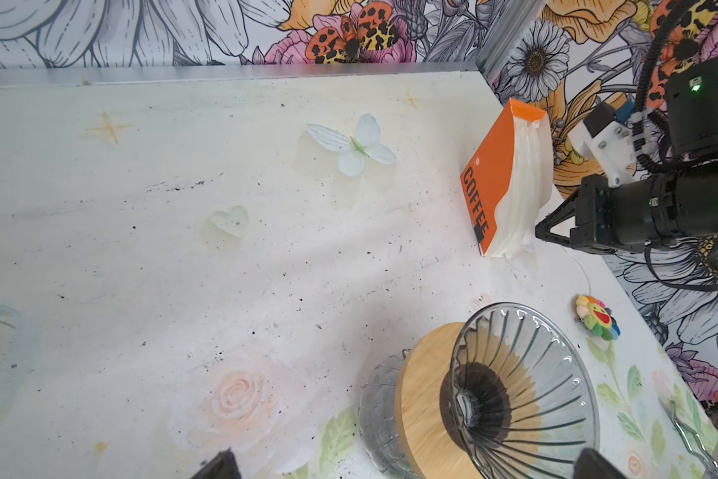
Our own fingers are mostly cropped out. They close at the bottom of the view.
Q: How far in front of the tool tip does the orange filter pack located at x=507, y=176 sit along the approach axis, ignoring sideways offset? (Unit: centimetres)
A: 34.6 centimetres
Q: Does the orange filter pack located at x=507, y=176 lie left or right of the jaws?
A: right
